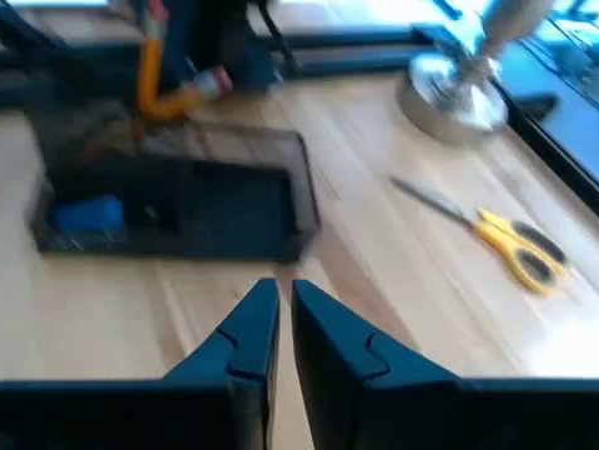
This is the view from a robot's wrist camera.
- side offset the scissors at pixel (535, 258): 266 millimeters to the right
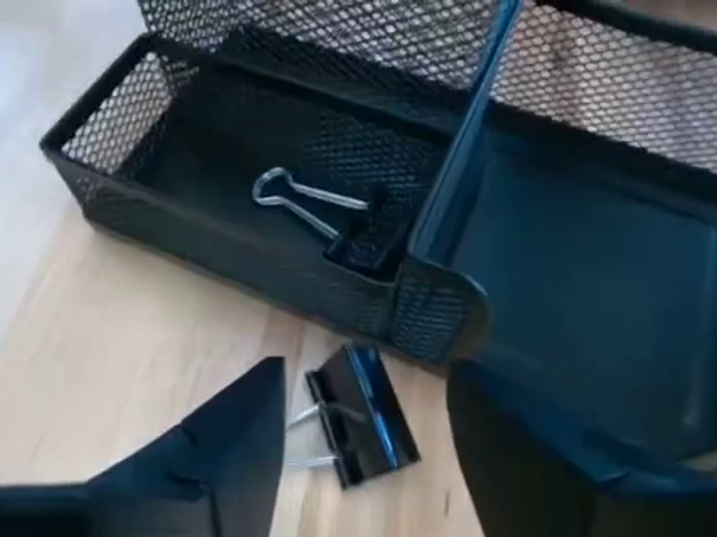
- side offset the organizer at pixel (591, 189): 79 millimeters to the right
